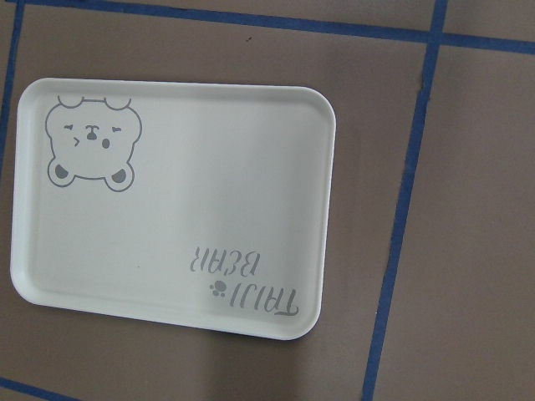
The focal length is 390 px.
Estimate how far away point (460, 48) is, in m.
0.323
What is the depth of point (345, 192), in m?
0.340
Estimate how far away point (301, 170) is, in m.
0.344
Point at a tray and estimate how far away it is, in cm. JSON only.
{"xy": [171, 200], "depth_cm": 36.6}
